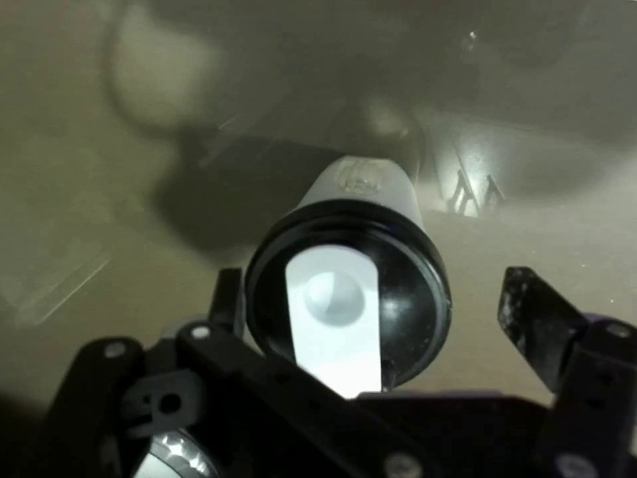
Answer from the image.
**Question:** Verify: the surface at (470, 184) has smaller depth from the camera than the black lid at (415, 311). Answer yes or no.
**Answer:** no

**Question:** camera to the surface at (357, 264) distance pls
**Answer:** That's 17.9 centimetres.

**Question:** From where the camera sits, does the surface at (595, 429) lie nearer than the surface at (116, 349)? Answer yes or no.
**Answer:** yes

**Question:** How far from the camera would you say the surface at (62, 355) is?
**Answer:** The depth is 46.7 centimetres.

